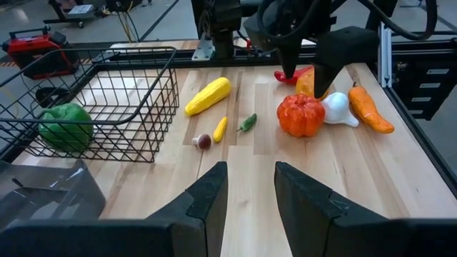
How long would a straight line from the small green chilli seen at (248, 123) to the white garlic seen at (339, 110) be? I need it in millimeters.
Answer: 162 mm
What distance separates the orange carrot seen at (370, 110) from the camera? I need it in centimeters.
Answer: 40.5 cm
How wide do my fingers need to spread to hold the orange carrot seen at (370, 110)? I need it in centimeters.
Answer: 3.4 cm
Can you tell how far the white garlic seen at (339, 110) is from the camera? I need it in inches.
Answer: 15.8 in
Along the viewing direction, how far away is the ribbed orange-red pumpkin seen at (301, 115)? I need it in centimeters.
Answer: 38.1 cm
